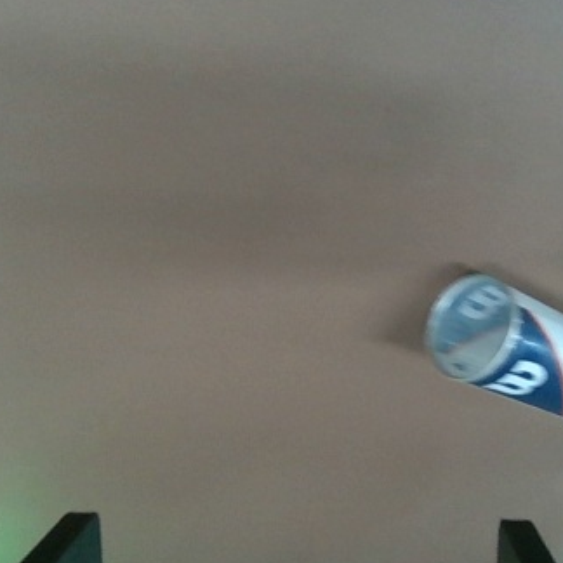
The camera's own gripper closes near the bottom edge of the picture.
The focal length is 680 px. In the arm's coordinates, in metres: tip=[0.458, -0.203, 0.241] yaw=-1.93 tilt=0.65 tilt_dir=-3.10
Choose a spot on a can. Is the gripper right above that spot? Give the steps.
Can: at (544, 358)
Going straight down, the gripper lands at: (181, 133)
Error right in the image ~ 0.211 m
Error up in the image ~ -0.167 m
Image right, in the arm's axes = (cos(yaw), sin(yaw)) = (cos(-1.93), sin(-1.93)) = (-0.352, -0.936)
Image up, in the arm's axes = (-sin(yaw), cos(yaw)) = (0.936, -0.352)
Move = error right * image right + error up * image up = 0.211 * (-0.352, -0.936) + (-0.167) * (0.936, -0.352) = (-0.231, -0.139) m
Goal = tip + move = (0.458, -0.203) + (-0.231, -0.139) = (0.227, -0.342) m
Length of the move = sqrt((-0.231)**2 + (-0.139)**2) = 0.270 m
Lined up (within 0.02 m)? 0.270 >= 0.02, so no
